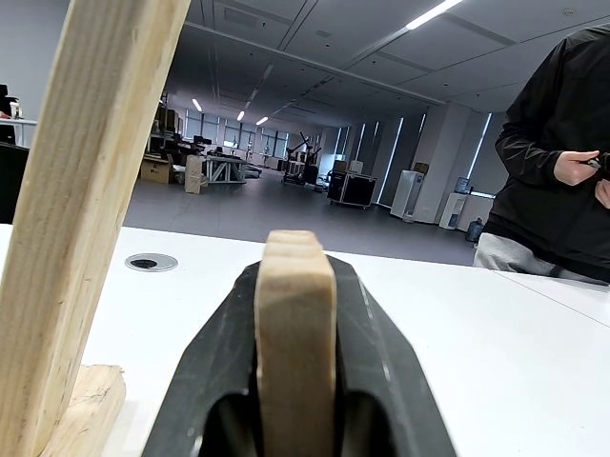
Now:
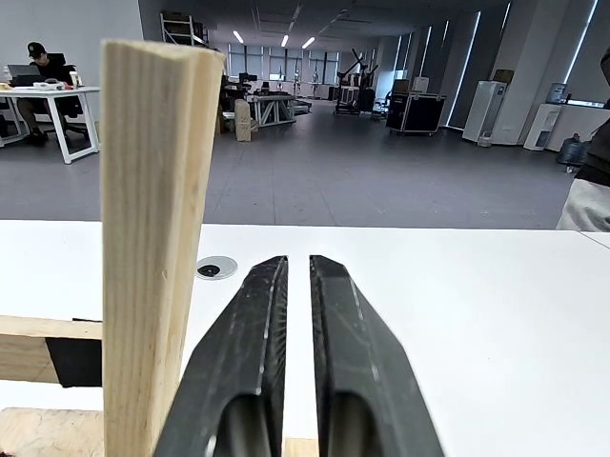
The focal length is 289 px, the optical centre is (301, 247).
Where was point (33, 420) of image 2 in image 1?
out of view
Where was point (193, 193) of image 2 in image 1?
moved
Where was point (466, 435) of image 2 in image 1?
hidden
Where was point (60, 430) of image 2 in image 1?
out of view
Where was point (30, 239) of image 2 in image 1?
out of view
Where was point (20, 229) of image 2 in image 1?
out of view
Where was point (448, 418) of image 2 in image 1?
hidden
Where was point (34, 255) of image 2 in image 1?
out of view
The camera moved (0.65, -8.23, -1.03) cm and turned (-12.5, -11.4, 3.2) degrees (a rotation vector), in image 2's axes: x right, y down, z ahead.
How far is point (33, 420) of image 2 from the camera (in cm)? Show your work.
Same point in image 1: out of view, so can't triangulate
Depth by eye ≈ 18.7 cm
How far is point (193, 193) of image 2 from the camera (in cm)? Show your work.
Same point in image 1: it moved, so can't triangulate
Depth by eye ≈ 8.6 cm
